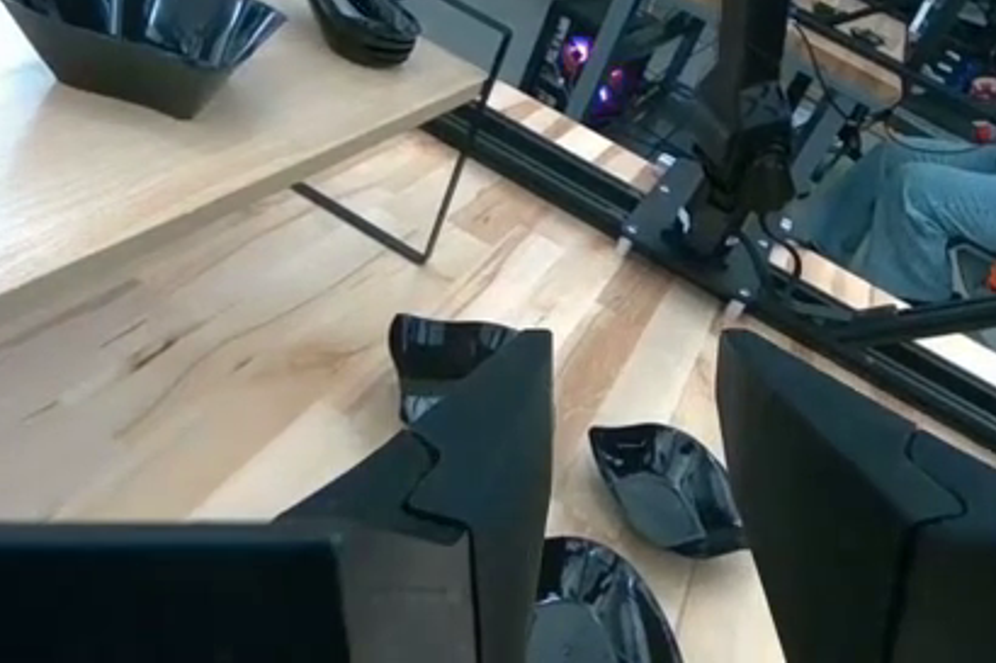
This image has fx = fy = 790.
> To hide the glossy black dish located at column 156, row 64, which half of the photo should you cover, the left or right?
1) right 2) left
2)
> Swinging the camera right or left: which one points it more away from the glossy black dish located at column 156, row 64?
1) left 2) right
2)
